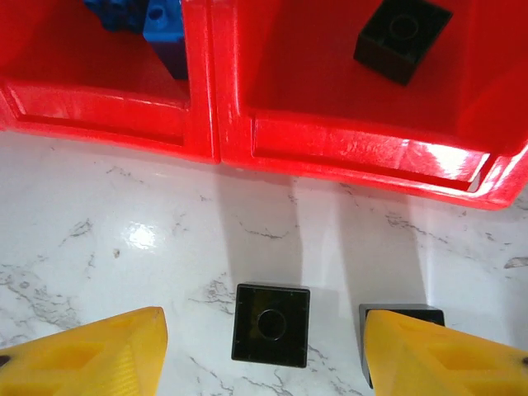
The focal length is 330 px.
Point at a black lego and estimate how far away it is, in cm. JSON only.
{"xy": [271, 324], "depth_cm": 13.9}
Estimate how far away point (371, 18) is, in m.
0.156
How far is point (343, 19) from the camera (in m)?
0.182
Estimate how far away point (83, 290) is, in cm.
17.6
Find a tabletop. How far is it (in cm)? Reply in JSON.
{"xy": [124, 239], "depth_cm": 17.8}
